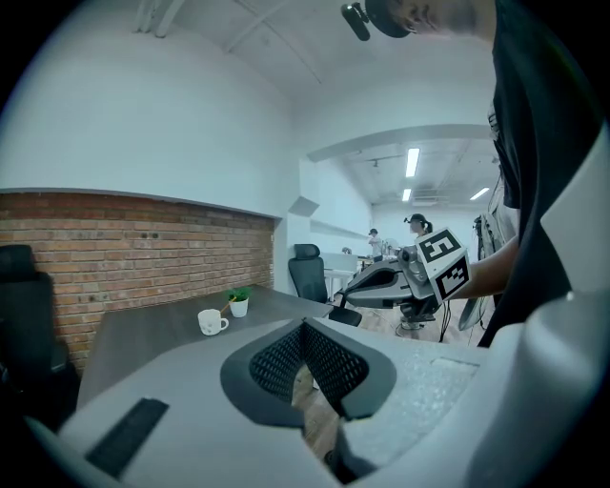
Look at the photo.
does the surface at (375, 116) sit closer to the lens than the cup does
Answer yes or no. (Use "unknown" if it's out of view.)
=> no
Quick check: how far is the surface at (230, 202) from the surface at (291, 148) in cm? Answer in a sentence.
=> It's about 95.4 cm.
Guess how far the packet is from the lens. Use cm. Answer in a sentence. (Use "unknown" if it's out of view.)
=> unknown
